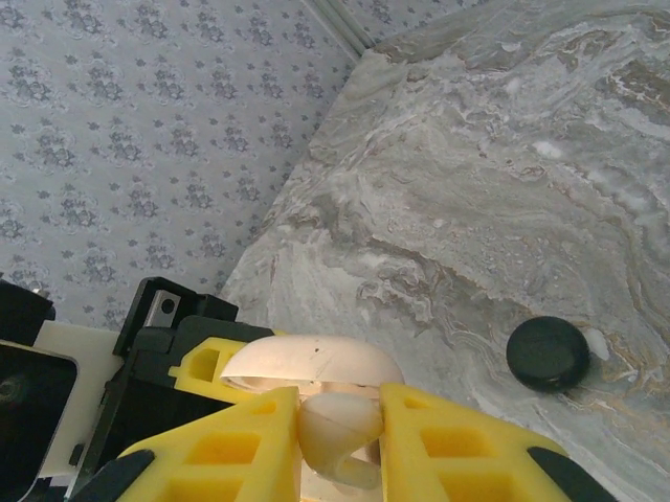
Question: What distance separates pixel x=402, y=327 from the camera?
A) 61.8 centimetres
B) 36.8 centimetres
Answer: B

Question: In terms of distance to the camera, which is greater: pixel x=526, y=255 or pixel x=162, y=170?
A) pixel x=526, y=255
B) pixel x=162, y=170
Answer: B

Question: Is pixel x=529, y=180 farther from the camera than pixel x=584, y=320, or is it the other way around?
A) pixel x=529, y=180
B) pixel x=584, y=320
Answer: A

Question: Estimate the extra distance from the camera to pixel x=188, y=204 compared with pixel x=40, y=110.
A) 46.0 centimetres
B) 87.5 centimetres
C) 24.2 centimetres
D) 12.7 centimetres
Answer: D

